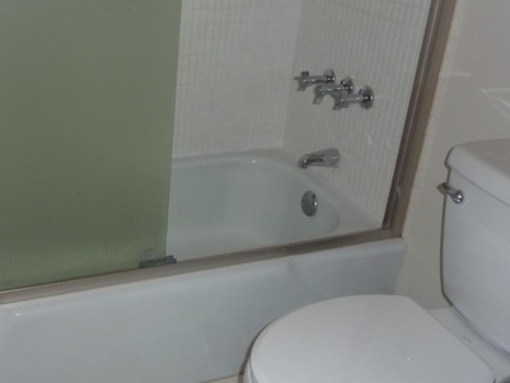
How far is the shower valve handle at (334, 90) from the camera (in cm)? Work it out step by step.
Endpoints: (314, 97), (354, 85)
True span ≈ 14.0 cm
Span in the image = sqrt((354 - 314)^2 + (97 - 85)^2) = 42 px
Focal length ≈ 610 px
Depth = focal length * true span / span in the image = 610 * 14.0 / 42 = 203.3 cm
